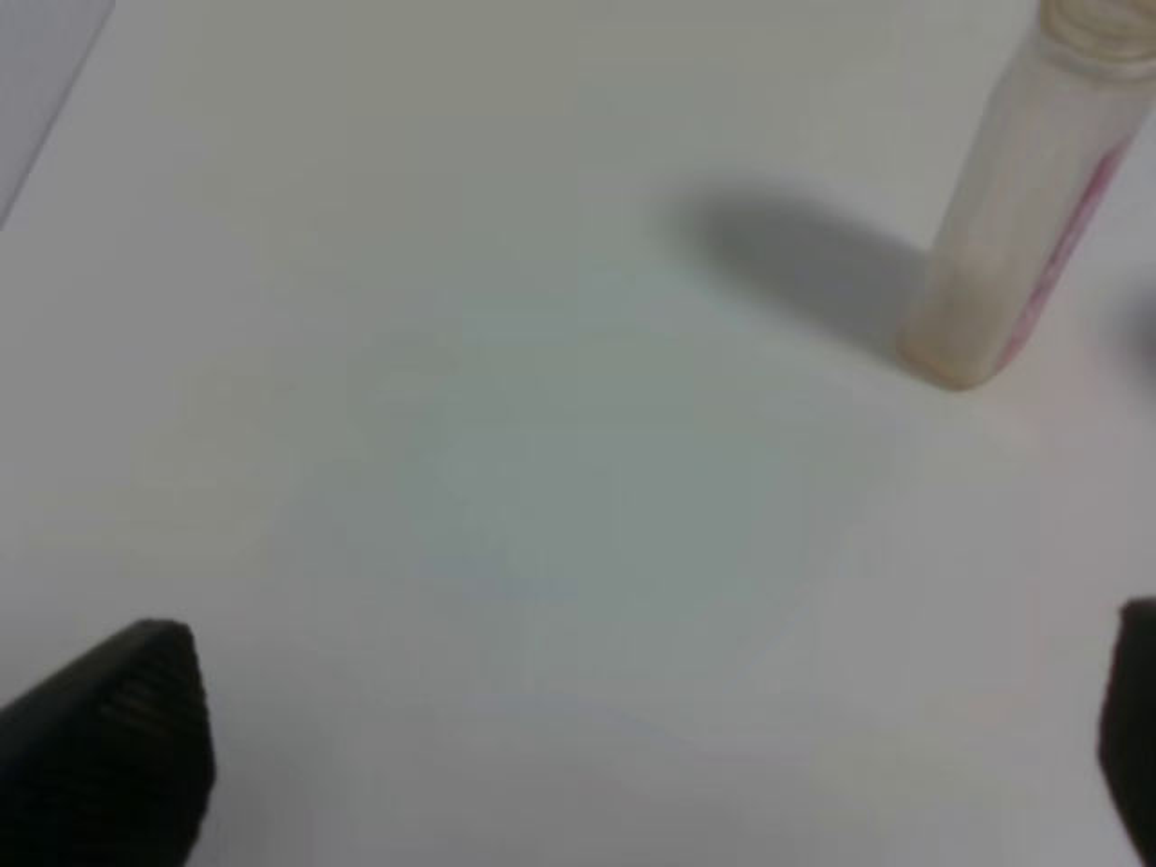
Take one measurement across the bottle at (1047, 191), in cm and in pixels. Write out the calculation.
Actual span ≈ 4.1 cm
Edge pixels: (971, 151), (1091, 215)
Apparent span = √((1091 − 971)² + (215 − 151)²) = 136 px
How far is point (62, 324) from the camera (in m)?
0.402
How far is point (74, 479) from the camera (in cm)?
36.0
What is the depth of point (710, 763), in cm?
30.9
